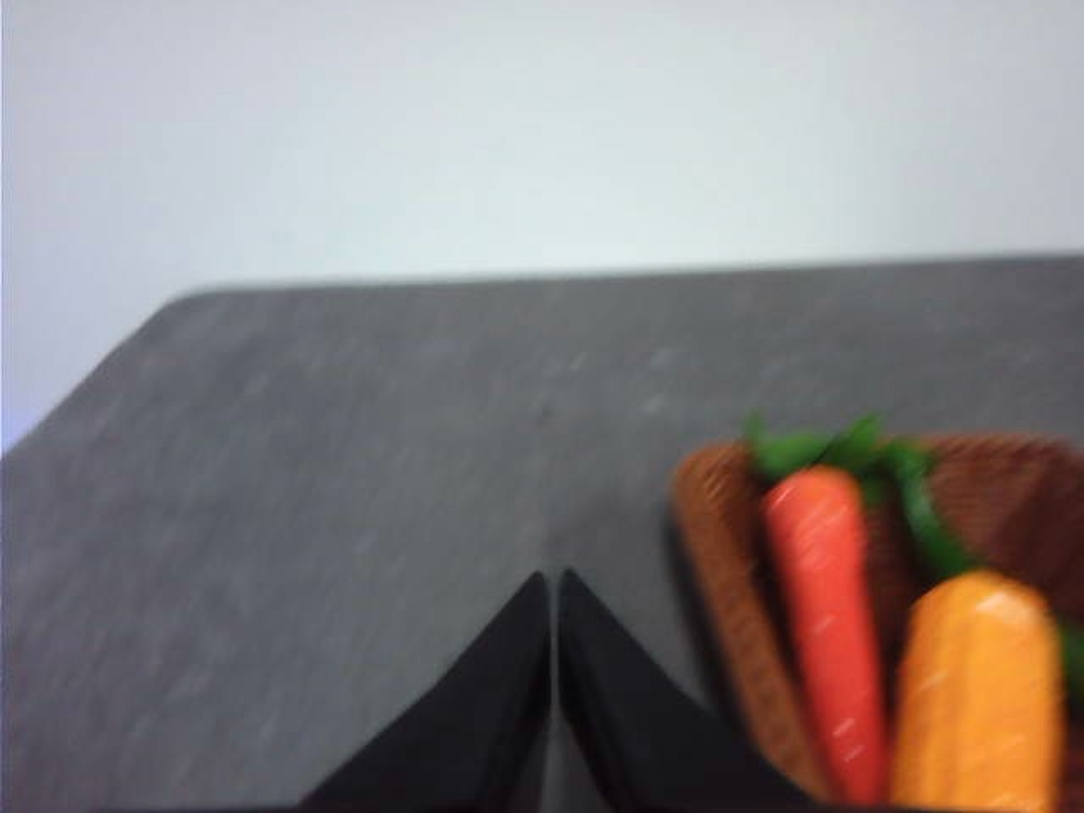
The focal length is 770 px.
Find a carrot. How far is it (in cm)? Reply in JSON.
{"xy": [815, 508], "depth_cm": 31.8}
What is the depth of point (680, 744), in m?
0.08
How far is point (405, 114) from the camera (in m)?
0.69
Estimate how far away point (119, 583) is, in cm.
39.0
